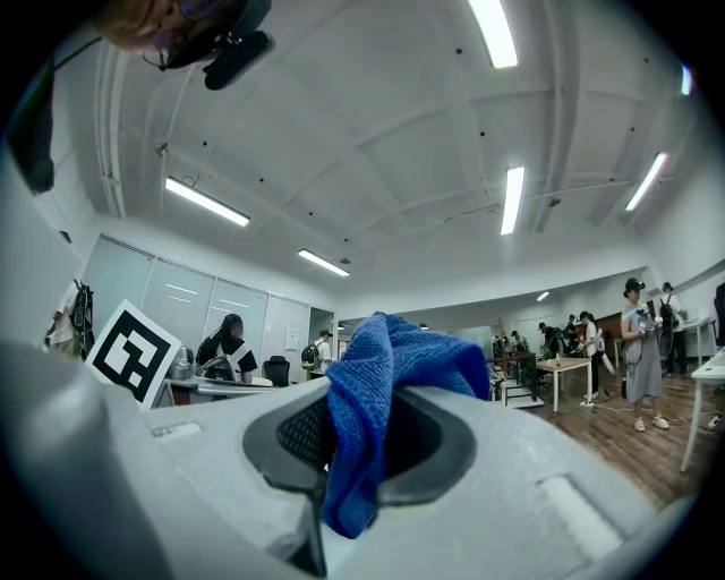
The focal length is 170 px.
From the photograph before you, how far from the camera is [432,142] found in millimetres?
1687

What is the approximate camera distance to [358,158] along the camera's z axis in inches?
79.30

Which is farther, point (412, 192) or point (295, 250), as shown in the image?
point (295, 250)

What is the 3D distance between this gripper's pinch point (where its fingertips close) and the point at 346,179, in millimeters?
2883

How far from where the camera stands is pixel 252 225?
2.956m

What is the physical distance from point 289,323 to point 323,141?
3369mm

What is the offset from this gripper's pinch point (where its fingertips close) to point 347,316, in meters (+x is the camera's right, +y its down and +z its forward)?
(-0.499, 0.695, 4.718)

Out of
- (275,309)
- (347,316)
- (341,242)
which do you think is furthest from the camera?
(347,316)

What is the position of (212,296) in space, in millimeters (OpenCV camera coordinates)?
(-2575, 95, 2311)

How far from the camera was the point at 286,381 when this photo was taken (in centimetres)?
281.1

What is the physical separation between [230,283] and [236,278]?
15.9cm

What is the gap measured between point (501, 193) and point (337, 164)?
2675mm

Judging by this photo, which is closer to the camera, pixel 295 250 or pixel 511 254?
pixel 511 254

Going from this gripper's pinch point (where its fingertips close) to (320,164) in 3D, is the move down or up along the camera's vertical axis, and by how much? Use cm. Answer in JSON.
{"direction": "up", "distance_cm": 187.9}

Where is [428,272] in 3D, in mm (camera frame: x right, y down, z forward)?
(1495, -426, 3827)

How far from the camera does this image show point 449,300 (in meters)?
3.434

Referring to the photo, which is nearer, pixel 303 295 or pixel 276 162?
pixel 276 162

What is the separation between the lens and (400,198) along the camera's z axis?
266.9 cm

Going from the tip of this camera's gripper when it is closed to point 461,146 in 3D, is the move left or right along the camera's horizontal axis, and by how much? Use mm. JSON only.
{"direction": "right", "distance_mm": 1269}

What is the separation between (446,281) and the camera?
3.548m

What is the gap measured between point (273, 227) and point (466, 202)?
3.673m

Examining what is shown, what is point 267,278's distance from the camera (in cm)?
328.2

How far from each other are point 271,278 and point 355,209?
2.229 m

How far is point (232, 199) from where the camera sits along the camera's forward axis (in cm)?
234.1

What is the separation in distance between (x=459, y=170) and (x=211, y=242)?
4.268 m

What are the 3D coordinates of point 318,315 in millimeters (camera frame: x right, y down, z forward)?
(-1340, 727, 4837)

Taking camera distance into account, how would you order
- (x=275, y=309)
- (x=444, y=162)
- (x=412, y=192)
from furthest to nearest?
(x=275, y=309) > (x=412, y=192) > (x=444, y=162)
